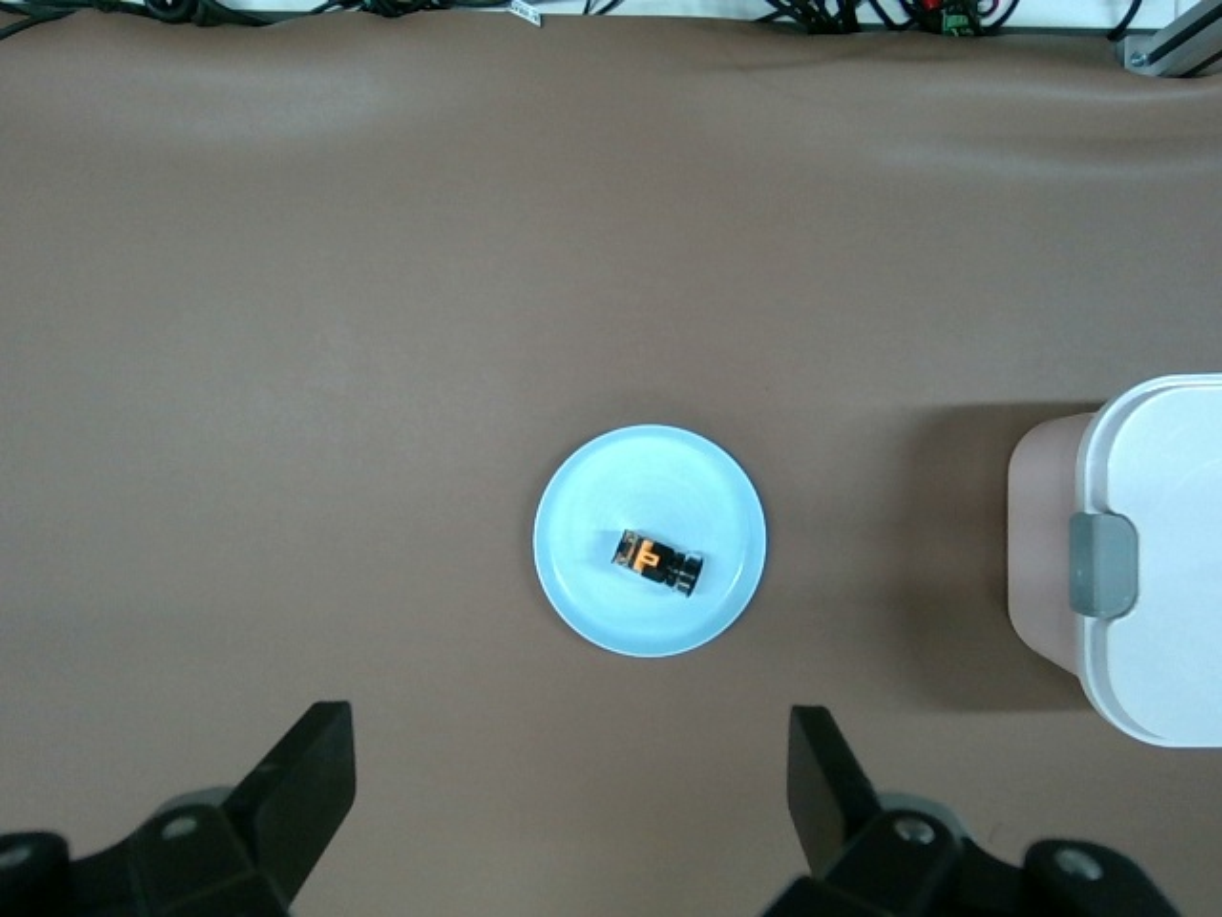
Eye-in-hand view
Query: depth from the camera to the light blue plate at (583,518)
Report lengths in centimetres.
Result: about 60.4 cm
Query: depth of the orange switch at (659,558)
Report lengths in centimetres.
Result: about 56.9 cm
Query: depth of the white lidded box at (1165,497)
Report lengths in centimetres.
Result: about 45.9 cm
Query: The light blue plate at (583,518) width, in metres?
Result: about 0.187 m
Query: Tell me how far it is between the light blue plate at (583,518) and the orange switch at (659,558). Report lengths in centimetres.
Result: about 7.5 cm
